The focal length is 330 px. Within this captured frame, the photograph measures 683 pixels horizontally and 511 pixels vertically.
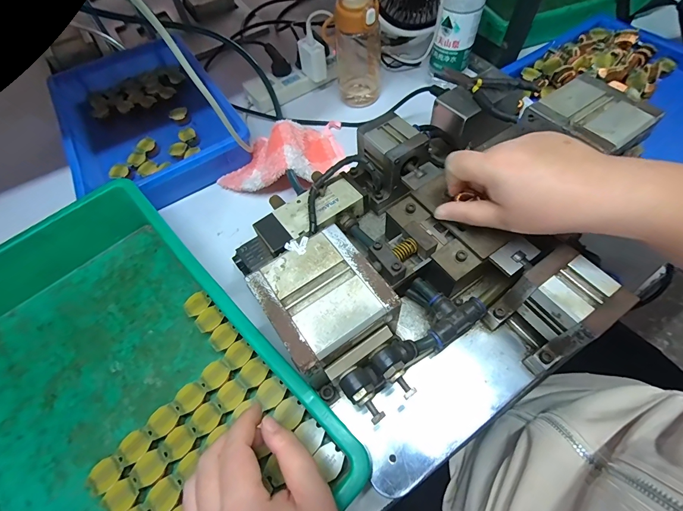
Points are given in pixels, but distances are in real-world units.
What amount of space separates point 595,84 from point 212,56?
681 millimetres

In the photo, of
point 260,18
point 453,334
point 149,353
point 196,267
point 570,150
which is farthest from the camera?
point 260,18

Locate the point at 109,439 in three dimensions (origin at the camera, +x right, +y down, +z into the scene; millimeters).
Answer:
(-233, 185, 334)

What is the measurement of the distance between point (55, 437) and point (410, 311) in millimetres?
390

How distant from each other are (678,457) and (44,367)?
1.821ft

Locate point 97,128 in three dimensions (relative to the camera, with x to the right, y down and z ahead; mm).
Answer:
(-428, -222, 581)

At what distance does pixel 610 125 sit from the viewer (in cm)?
32.3

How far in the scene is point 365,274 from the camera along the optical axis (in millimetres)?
265

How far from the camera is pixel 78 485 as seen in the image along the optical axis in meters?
0.317

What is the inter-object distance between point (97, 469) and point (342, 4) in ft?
2.017

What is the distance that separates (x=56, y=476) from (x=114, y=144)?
0.485 metres

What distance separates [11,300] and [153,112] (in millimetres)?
370

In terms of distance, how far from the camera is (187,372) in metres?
0.367

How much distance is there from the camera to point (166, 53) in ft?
2.156

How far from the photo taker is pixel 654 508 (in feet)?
0.517

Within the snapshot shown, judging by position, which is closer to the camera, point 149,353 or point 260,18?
point 149,353

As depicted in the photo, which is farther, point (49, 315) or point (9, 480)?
point (49, 315)

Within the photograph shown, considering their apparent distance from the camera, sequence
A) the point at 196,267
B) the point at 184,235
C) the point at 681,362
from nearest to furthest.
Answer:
the point at 196,267, the point at 184,235, the point at 681,362

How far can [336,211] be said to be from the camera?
0.374m

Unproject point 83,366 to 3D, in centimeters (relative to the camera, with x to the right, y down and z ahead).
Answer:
(-29.6, 12.7, 38.0)

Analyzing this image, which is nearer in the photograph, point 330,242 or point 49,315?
point 330,242

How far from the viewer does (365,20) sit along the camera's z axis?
1.506 feet

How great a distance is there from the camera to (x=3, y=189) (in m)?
0.554
